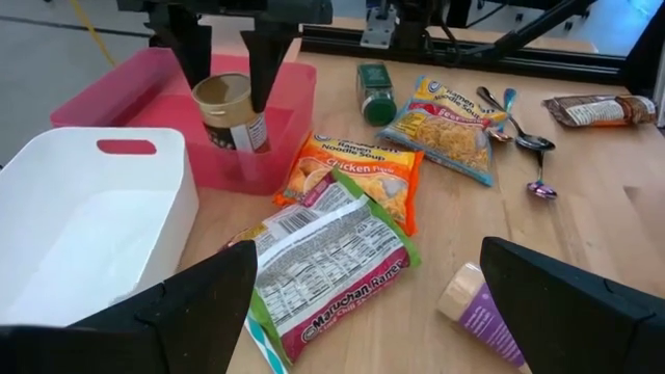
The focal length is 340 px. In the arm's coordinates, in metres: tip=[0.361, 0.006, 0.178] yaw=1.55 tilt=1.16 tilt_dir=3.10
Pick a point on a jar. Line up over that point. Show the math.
Jar: pixel (231, 112)
Spot straight below the gripper: below the picture
Error right in the picture ≈ -0.099 m
Error up in the picture ≈ 0.193 m
Picture right, in the arm's axes = (cos(yaw), sin(yaw)) = (cos(1.55), sin(1.55)) = (0.021, 1.000)
Picture up, in the arm's axes = (-sin(yaw), cos(yaw)) = (-1.000, 0.021)
Move = error right × picture right + error up × picture up = -0.099 × (0.021, 1.000) + 0.193 × (-1.000, 0.021) = (-0.195, -0.095) m
New position = tip + move = (0.361, 0.006) + (-0.195, -0.095) = (0.166, -0.089) m
Distance to move = √((-0.195)² + (-0.095)²) = 0.217 m
Lined up before the move (within 0.02 m)? 0.217 ≥ 0.02, so no
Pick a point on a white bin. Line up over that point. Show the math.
White bin: pixel (114, 187)
Spot straight below the gripper: below the picture
Error right in the picture ≈ -0.237 m
Error up in the picture ≈ 0.190 m
Picture right, in the arm's axes = (cos(yaw), sin(yaw)) = (cos(1.55), sin(1.55)) = (0.021, 1.000)
Picture up, in the arm's axes = (-sin(yaw), cos(yaw)) = (-1.000, 0.021)
Move = error right × picture right + error up × picture up = -0.237 × (0.021, 1.000) + 0.190 × (-1.000, 0.021) = (-0.195, -0.233) m
New position = tip + move = (0.361, 0.006) + (-0.195, -0.233) = (0.166, -0.227) m
Distance to move = √((-0.195)² + (-0.233)²) = 0.304 m
Lined up before the move (within 0.02 m)? 0.304 ≥ 0.02, so no
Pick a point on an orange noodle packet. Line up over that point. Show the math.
Orange noodle packet: pixel (353, 178)
Spot straight below the gripper: below the picture
Error right in the picture ≈ 0.013 m
Error up in the picture ≈ 0.185 m
Picture right, in the arm's axes = (cos(yaw), sin(yaw)) = (cos(1.55), sin(1.55)) = (0.021, 1.000)
Picture up, in the arm's axes = (-sin(yaw), cos(yaw)) = (-1.000, 0.021)
Move = error right × picture right + error up × picture up = 0.013 × (0.021, 1.000) + 0.185 × (-1.000, 0.021) = (-0.185, 0.017) m
New position = tip + move = (0.361, 0.006) + (-0.185, 0.017) = (0.176, 0.023) m
Distance to move = √((-0.185)² + 0.017²) = 0.186 m
Lined up before the move (within 0.02 m)? 0.186 ≥ 0.02, so no
